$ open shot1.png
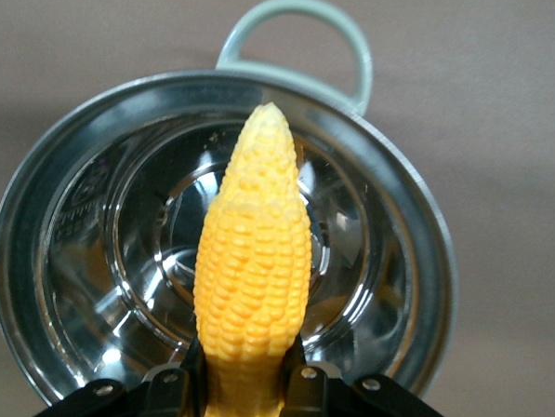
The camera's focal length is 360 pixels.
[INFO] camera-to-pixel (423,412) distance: 96 millimeters.
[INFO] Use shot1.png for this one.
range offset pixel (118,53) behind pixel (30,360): 91 millimeters.
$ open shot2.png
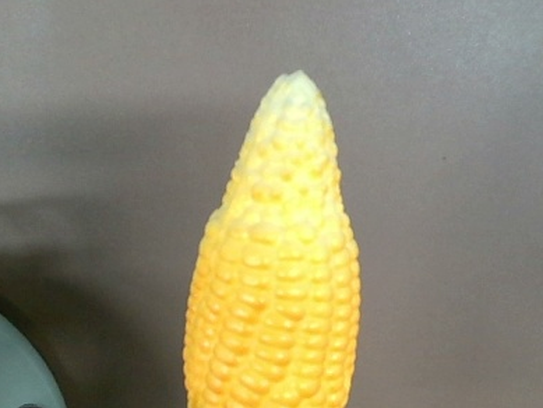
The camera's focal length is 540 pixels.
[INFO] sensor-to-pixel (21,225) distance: 339 millimeters.
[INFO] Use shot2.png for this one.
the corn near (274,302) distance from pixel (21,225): 270 millimeters.
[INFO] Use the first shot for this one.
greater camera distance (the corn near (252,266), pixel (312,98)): Pixel (312,98).
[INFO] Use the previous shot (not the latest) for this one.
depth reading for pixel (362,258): 246 millimeters.
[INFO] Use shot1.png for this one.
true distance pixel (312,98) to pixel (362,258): 129 millimeters.
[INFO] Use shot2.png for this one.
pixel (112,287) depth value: 346 millimeters.
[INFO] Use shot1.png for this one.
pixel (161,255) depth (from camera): 284 millimeters.
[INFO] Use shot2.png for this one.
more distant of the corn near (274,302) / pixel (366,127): Pixel (366,127).
